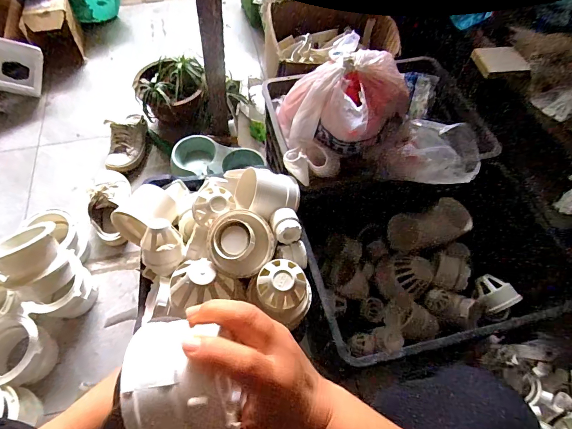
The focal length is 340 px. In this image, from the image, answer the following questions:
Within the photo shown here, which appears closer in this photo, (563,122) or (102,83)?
(563,122)

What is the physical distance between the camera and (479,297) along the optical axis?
79.7cm

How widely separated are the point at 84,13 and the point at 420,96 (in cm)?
137.8

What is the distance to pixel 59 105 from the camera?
1.200 metres

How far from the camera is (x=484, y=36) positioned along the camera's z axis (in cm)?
82.3

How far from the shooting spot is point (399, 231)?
0.880 metres

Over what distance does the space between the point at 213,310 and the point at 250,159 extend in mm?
843

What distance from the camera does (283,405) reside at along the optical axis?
0.757 ft

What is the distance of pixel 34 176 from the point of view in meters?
1.036

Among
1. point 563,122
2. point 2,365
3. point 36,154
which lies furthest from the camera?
point 36,154

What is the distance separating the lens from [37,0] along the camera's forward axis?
4.040ft

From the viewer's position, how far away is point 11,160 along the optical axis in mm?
1066

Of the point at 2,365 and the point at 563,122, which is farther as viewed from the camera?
the point at 2,365

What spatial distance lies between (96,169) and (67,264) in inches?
17.66

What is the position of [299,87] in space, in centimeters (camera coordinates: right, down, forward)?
(2.7, -27.8, 74.7)

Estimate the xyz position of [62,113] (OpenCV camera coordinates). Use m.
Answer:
(-0.816, -0.369, 1.186)

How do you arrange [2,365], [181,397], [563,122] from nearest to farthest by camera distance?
[181,397], [563,122], [2,365]

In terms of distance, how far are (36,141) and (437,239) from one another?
1.288 metres

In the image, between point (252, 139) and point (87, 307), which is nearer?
point (87, 307)

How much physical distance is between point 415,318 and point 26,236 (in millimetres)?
888

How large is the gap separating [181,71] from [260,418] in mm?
1049

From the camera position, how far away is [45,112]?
1.182 m

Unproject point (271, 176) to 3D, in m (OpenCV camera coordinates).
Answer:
(-0.030, -0.075, 0.675)
